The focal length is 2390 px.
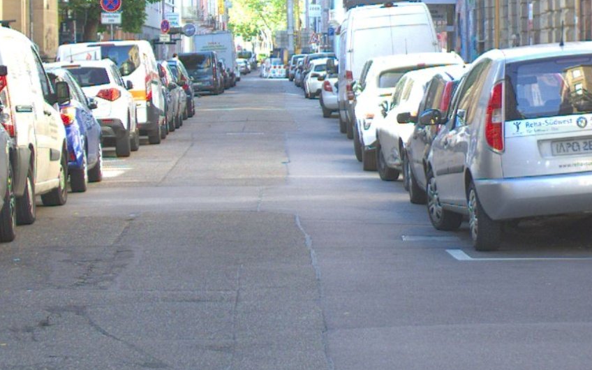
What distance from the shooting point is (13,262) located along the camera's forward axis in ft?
59.9

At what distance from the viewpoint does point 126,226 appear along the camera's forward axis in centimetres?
2223

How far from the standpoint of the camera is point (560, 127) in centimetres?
1870

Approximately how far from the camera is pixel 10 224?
20396 millimetres

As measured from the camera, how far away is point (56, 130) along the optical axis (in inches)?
916

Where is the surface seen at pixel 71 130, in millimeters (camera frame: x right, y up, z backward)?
(-2297, 547, -24486)

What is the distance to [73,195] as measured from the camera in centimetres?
2574

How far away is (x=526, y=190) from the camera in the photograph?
18616 mm

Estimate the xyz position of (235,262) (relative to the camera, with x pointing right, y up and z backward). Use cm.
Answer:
(-46, -58, -1824)

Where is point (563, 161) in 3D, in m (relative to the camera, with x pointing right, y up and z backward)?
(2.09, 0.18, -18.69)

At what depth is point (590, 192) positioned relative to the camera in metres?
18.6

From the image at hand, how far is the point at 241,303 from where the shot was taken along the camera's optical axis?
15185 mm
